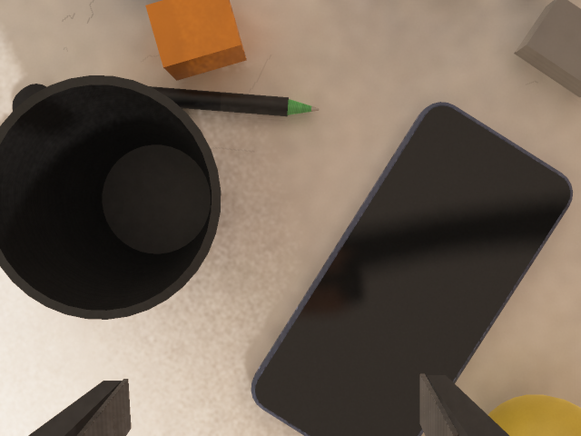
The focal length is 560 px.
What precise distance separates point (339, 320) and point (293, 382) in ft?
0.113

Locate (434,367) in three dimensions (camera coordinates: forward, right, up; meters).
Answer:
(0.248, 0.064, -0.066)

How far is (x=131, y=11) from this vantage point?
0.254 m

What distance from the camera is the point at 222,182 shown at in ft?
0.839

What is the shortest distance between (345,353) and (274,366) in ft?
0.105

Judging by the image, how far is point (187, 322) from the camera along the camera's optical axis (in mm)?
258

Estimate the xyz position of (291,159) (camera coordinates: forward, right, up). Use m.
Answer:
(0.255, 0.001, 0.027)

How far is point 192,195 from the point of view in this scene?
252mm

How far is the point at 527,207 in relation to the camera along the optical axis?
0.806 feet

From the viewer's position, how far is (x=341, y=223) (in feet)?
0.838

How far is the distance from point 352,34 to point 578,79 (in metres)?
0.099

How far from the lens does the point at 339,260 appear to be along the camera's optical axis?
0.248 meters

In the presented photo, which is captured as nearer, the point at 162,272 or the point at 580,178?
the point at 162,272

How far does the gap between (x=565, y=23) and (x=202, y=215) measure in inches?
6.95

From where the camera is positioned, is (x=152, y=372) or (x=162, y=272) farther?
(x=152, y=372)

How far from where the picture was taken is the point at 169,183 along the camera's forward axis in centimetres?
25.2

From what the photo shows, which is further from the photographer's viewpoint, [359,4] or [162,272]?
[359,4]
